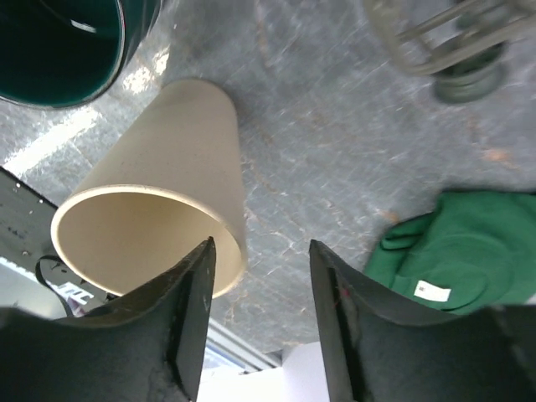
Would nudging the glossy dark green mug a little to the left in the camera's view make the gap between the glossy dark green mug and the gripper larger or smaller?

larger

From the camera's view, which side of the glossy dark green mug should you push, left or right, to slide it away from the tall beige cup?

right

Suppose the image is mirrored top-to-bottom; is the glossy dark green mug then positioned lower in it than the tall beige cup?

yes

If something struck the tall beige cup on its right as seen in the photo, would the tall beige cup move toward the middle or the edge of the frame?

the edge

